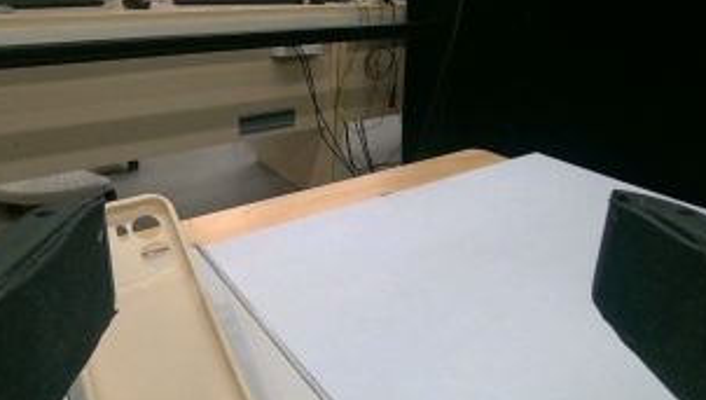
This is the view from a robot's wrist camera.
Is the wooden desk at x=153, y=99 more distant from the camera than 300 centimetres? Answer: no
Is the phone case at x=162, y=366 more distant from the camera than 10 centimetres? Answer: yes
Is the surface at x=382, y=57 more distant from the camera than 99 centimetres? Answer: yes
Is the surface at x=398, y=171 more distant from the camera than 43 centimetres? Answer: yes
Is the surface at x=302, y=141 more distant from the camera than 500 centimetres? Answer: no
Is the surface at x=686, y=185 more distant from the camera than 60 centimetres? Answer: yes
